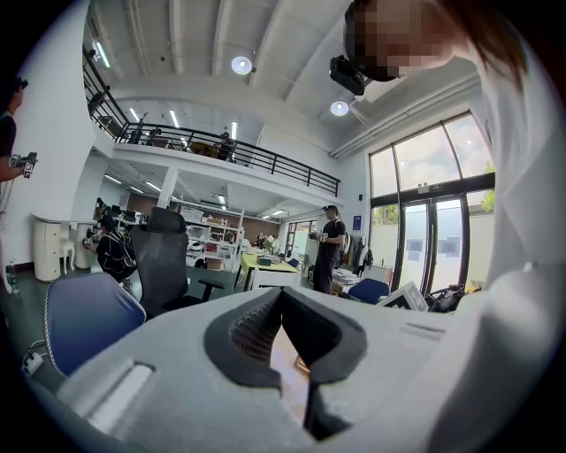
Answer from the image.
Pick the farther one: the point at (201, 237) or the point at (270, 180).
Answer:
point at (270, 180)
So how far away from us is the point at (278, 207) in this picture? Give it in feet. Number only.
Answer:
19.0
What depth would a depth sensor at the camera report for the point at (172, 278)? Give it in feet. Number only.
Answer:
2.6
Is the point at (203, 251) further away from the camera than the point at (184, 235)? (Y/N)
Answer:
Y
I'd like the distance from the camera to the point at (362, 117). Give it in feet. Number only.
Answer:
10.3
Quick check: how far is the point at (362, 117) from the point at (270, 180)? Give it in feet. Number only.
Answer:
11.8
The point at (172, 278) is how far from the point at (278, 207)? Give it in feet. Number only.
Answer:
17.0
